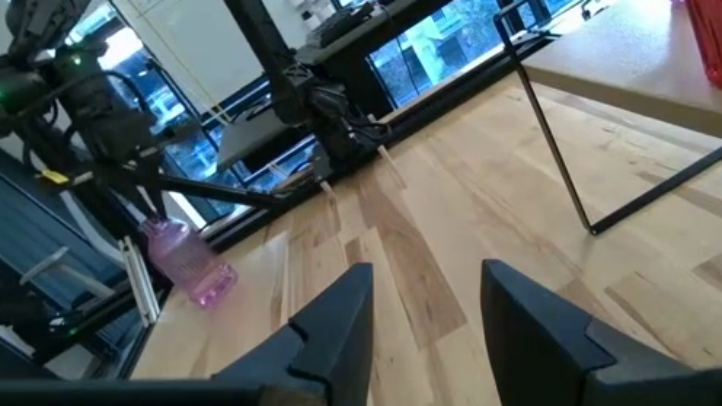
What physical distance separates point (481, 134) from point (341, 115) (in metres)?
0.236

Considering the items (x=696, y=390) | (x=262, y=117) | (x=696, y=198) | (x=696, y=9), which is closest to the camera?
(x=696, y=390)

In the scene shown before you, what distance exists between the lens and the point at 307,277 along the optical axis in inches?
21.93

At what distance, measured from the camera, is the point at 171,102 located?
11.837 ft

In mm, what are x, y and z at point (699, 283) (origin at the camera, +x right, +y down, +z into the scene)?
(201, 48, 268)

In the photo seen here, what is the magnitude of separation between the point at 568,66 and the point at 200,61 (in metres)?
3.550

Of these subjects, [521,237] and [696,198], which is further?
[521,237]

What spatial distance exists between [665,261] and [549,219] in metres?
0.111

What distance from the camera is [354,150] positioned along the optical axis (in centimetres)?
76.8

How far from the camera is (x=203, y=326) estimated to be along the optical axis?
0.605 meters

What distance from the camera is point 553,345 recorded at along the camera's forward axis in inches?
2.64

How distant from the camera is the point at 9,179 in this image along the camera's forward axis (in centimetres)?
306.8

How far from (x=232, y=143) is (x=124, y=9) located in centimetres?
271.0

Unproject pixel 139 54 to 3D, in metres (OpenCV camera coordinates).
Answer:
(-1.618, -1.085, 3.490)

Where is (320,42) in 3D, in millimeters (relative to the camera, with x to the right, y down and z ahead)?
(-98, -398, 1172)

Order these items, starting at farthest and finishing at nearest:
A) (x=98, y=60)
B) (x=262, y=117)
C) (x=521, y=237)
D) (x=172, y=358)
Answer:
(x=262, y=117), (x=172, y=358), (x=98, y=60), (x=521, y=237)

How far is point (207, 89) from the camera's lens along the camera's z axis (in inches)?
137.99

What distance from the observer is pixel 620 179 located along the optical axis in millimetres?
382

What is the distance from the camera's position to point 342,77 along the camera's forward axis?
3.705 ft

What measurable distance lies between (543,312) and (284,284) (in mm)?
522

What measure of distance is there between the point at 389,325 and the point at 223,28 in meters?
3.364

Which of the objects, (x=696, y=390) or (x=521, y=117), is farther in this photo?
(x=521, y=117)
